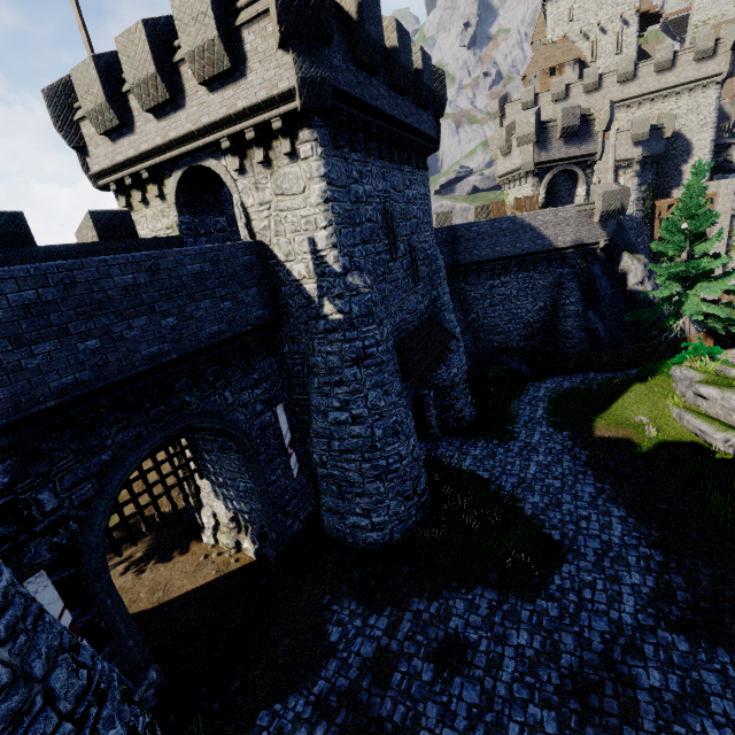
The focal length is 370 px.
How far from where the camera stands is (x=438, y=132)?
1741cm

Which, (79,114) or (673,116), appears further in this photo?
(673,116)

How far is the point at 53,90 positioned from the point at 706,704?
82.3 feet

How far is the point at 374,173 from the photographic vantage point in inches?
509

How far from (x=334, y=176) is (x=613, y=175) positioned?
130ft

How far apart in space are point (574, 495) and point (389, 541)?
7281 mm

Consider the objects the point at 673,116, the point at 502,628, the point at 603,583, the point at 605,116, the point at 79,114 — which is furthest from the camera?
the point at 673,116

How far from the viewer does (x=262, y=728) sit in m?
8.76

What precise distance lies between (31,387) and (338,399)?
763 centimetres

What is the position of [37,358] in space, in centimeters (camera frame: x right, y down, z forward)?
(-622, -16, 692)

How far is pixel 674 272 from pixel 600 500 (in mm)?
15536

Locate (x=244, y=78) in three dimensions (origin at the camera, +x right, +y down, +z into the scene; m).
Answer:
(-3.30, -7.73, 9.84)

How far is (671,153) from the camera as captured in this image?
38031mm

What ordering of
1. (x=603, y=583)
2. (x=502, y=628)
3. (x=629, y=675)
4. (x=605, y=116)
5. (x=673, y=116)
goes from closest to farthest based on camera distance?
(x=629, y=675) < (x=502, y=628) < (x=603, y=583) < (x=605, y=116) < (x=673, y=116)

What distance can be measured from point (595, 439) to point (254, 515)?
15.4 m

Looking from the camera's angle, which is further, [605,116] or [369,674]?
[605,116]

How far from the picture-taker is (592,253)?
25641 millimetres

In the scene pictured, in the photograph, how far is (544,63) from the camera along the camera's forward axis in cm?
4744

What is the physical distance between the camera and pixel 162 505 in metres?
18.4

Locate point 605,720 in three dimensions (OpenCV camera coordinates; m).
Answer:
(5.06, 7.50, 7.80)

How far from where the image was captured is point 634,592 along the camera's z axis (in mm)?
10305

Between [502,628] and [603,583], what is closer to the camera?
[502,628]

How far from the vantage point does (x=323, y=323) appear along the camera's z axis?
11.9 m
